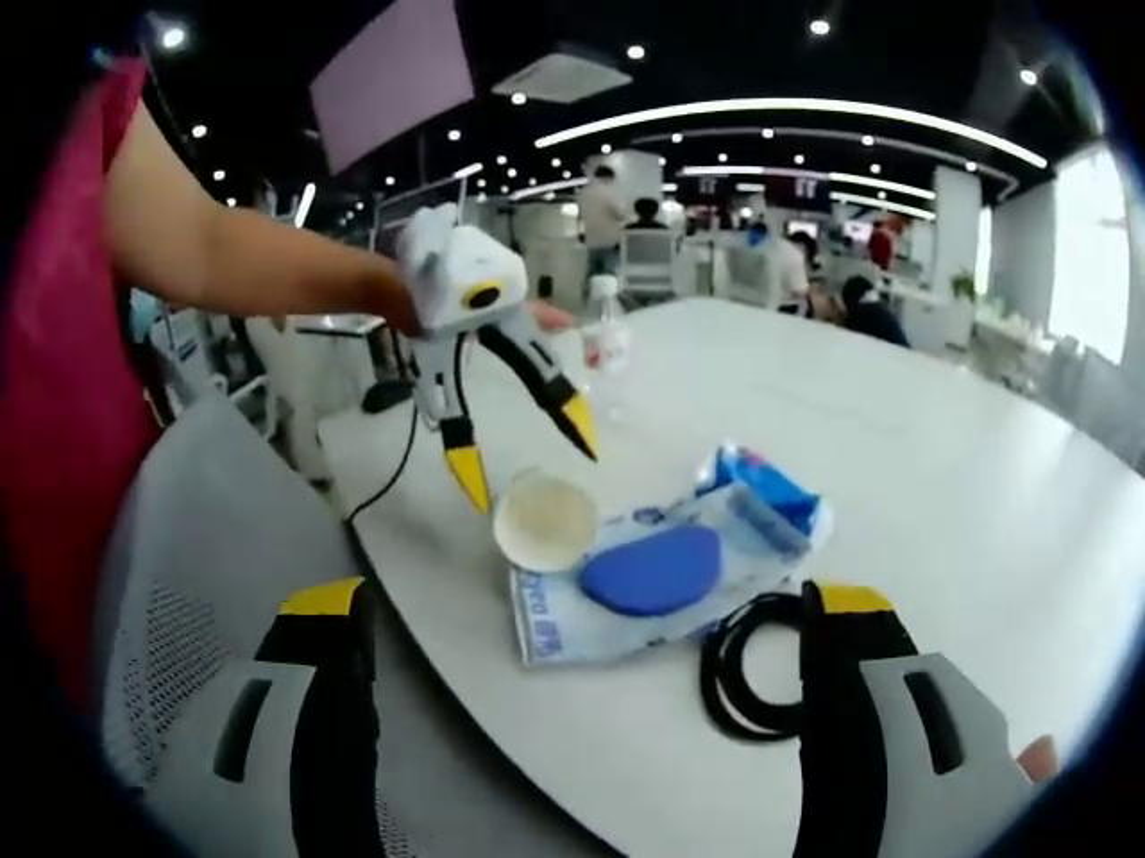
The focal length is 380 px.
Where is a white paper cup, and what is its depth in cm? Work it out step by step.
Position in the image: (546, 522)
Endpoints: (498, 501), (589, 546)
Apparent size = sqrt((589 - 498)**2 + (546 - 501)**2) = 102 px
Physical size ~ 7.1 cm
Depth = focal length * physical size / apparent size = 380 * 7.1 / 102 = 26.5 cm
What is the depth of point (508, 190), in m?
4.813
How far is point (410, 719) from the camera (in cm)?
16.4
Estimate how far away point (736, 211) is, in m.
3.016
